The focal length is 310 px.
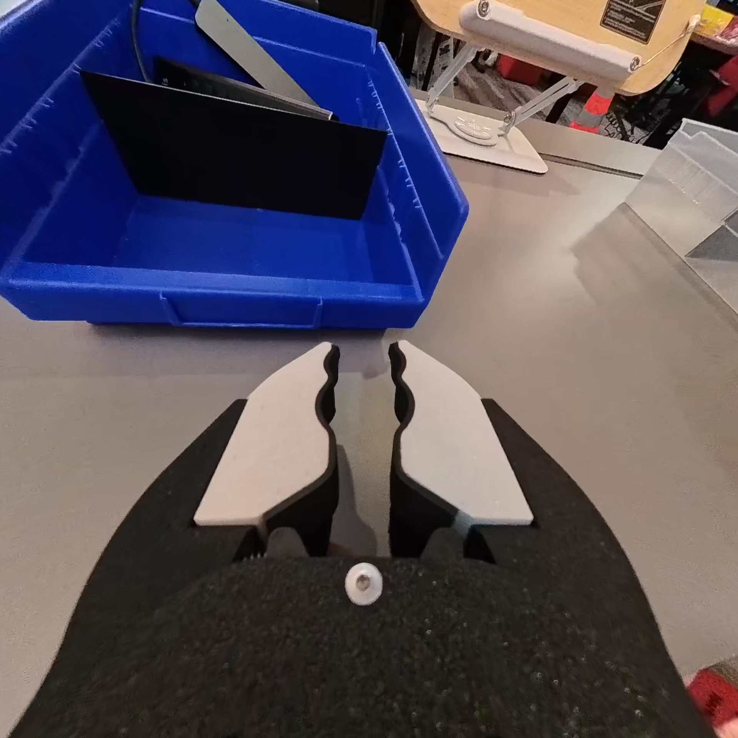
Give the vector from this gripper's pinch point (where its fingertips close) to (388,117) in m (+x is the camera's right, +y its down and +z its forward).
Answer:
(0.016, -0.188, 0.100)

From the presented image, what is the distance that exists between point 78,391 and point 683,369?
46.3 centimetres

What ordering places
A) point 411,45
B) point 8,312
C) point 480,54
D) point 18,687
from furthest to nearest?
point 480,54 → point 411,45 → point 8,312 → point 18,687

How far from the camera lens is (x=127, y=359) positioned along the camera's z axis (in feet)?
0.585

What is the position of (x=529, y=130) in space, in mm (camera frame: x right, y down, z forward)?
(288, -429, 558)

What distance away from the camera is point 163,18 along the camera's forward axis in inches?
10.10

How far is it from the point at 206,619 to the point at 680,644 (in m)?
0.246

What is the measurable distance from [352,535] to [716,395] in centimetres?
34.7

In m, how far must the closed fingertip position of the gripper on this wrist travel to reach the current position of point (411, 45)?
2.387

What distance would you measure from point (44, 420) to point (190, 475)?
0.146 metres

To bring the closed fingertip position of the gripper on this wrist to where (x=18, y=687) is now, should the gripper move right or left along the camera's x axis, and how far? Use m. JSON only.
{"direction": "left", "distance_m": 0.121}

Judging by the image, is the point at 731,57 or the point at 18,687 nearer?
the point at 18,687

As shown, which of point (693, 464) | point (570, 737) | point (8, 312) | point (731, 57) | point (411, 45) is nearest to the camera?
point (570, 737)

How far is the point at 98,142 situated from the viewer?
0.661ft

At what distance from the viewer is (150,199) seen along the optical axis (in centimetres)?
24.8

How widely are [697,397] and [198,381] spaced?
39.8 centimetres

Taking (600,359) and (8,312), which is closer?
(8,312)

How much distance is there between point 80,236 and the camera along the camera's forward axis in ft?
0.594

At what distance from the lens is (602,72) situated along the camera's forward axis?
1.135 feet

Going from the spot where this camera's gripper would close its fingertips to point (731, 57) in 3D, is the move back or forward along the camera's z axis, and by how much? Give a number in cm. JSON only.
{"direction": "forward", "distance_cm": 178.3}

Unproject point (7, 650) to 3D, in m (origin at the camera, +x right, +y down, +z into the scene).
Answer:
(-0.131, 0.102, 0.112)

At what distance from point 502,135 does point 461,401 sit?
0.594 metres

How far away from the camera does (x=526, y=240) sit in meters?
0.351

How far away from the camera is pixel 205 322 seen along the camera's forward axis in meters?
0.172

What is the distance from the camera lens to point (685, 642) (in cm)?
16.4

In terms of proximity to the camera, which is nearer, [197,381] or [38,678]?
[38,678]

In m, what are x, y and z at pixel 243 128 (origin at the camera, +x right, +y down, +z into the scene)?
(-0.088, -0.169, 0.217)
